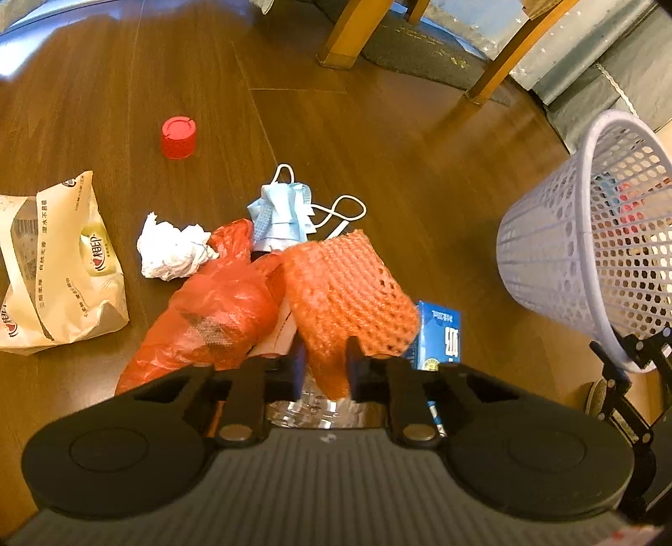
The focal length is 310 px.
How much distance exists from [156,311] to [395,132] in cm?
37.0

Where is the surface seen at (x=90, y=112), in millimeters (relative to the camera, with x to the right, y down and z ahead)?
(-263, -168, 236)

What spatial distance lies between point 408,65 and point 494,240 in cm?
40.8

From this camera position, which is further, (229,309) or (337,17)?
(337,17)

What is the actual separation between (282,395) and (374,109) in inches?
16.61

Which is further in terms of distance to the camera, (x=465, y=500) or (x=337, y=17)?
(x=337, y=17)

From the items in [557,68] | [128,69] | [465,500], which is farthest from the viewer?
[557,68]

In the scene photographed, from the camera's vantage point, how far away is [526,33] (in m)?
0.395

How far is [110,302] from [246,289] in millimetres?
89

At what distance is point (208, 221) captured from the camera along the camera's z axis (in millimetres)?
248

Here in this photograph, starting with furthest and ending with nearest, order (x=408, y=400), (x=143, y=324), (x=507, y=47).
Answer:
(x=507, y=47) → (x=143, y=324) → (x=408, y=400)

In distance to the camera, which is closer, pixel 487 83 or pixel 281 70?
pixel 281 70

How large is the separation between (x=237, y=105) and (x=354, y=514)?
14.63 inches

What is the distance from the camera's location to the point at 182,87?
29.5 cm

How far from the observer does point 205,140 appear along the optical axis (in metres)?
0.278

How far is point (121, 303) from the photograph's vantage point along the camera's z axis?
0.566ft

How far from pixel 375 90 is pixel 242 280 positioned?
1.328 ft

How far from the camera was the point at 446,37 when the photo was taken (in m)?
0.781

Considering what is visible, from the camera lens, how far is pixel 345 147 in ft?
1.143

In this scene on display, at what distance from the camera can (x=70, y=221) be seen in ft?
0.485

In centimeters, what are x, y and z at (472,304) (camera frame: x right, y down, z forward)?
(16.6, 4.6, 32.8)

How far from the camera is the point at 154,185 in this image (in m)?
0.240

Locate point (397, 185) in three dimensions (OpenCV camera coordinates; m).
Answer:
(0.083, -0.093, 0.355)
